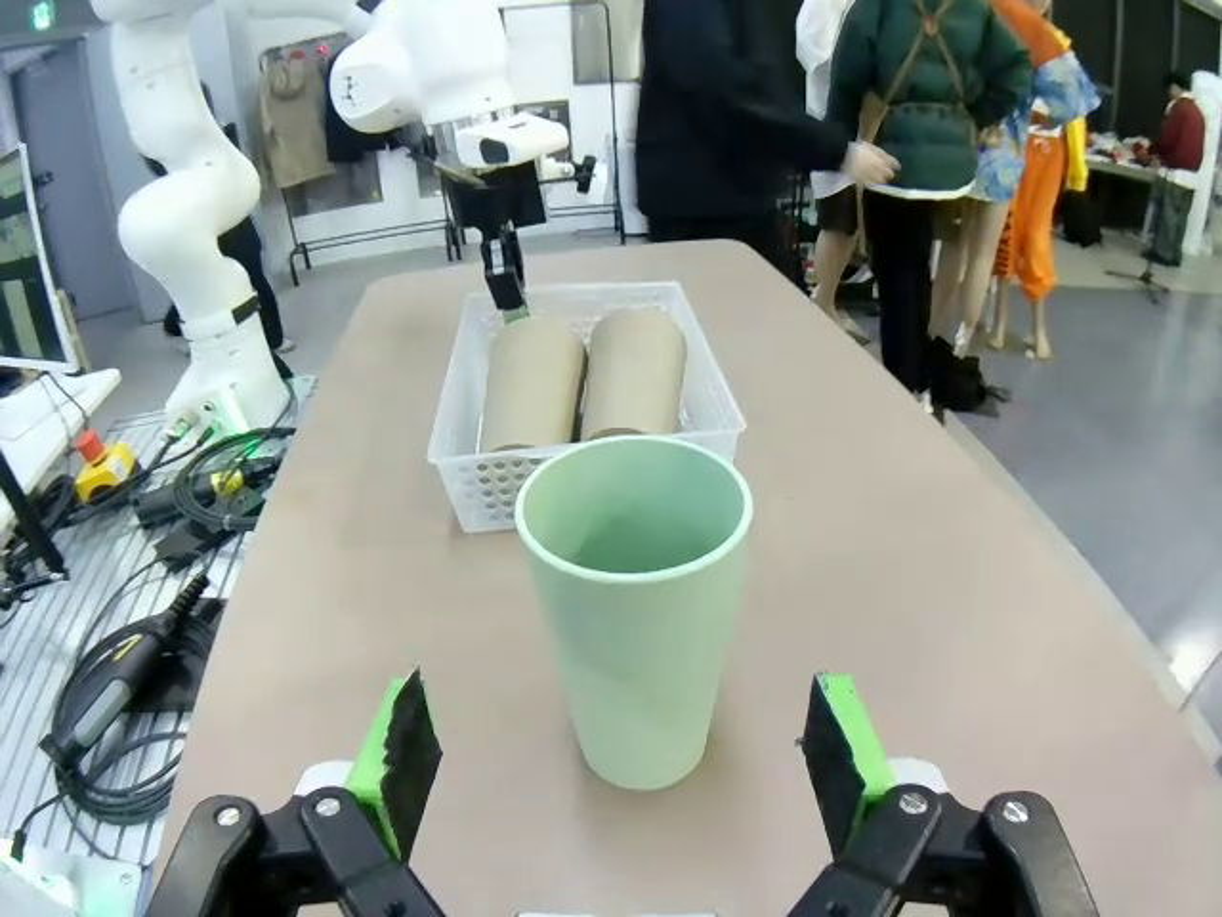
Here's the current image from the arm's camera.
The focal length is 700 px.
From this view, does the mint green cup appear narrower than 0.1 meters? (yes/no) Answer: Yes.
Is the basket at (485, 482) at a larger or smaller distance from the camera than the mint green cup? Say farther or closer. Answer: farther
